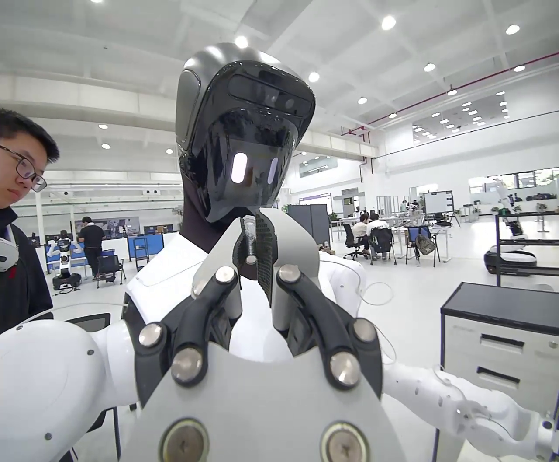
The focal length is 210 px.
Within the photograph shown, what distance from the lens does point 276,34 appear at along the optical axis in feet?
10.832

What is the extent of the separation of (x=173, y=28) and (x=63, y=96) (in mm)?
2100

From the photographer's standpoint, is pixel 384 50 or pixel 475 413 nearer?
pixel 475 413

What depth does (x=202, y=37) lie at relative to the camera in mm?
3178

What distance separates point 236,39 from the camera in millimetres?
3301

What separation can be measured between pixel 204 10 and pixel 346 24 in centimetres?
222.8

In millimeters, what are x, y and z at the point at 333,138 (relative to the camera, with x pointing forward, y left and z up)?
(6286, -1950, 2610)

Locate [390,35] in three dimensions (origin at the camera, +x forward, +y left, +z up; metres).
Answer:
(3.380, -2.129, 3.313)

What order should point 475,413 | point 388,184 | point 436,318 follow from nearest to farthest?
point 475,413 < point 436,318 < point 388,184

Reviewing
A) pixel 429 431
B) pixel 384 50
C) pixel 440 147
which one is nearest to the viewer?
pixel 429 431

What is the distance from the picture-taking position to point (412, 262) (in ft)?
13.322

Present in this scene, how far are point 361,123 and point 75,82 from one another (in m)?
6.571

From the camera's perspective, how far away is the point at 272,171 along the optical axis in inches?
11.19

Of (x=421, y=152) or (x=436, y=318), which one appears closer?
(x=436, y=318)

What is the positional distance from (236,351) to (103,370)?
141mm

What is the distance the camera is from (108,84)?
11.729 feet

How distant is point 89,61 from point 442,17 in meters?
5.795

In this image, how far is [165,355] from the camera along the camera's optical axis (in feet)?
0.216

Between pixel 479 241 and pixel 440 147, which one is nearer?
pixel 479 241

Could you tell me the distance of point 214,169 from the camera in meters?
0.259

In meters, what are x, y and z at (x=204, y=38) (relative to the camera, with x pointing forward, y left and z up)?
(3.194, 1.023, 2.970)

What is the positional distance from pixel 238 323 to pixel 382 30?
4.995m

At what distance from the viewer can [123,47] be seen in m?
3.033
